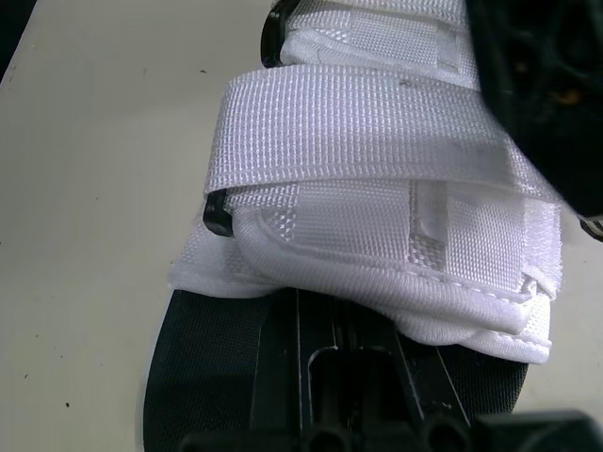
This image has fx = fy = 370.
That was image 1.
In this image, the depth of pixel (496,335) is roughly 0.072 m.
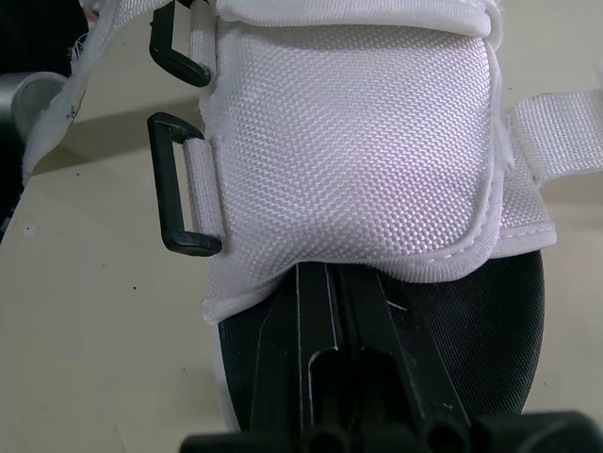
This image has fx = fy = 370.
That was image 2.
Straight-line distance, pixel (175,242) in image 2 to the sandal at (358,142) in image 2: 0.046 m.
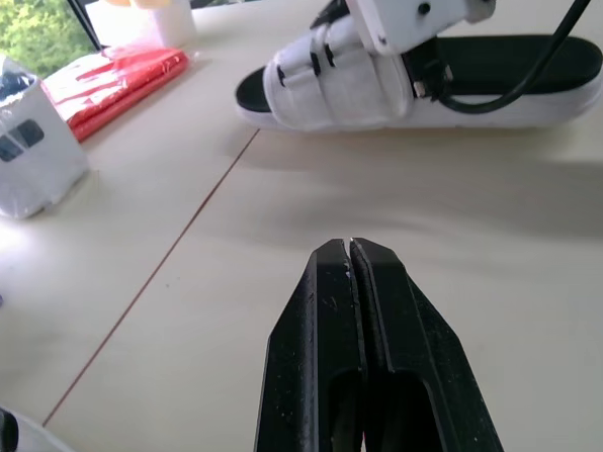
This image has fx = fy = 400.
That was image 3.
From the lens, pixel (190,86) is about 0.479 m away.
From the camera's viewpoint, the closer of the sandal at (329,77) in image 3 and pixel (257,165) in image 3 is the sandal at (329,77) in image 3.
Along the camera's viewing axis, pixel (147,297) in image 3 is 0.255 m out.
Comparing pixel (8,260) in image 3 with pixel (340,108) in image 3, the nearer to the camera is pixel (340,108) in image 3.
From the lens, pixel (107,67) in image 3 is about 0.519 m away.
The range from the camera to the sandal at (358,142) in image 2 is 0.083 m.
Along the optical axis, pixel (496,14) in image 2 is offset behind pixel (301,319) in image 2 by 0.046 m.
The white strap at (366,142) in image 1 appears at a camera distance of 0.066 m.
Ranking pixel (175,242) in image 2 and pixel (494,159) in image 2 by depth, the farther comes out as pixel (494,159) in image 2.
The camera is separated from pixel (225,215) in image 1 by 0.068 m.
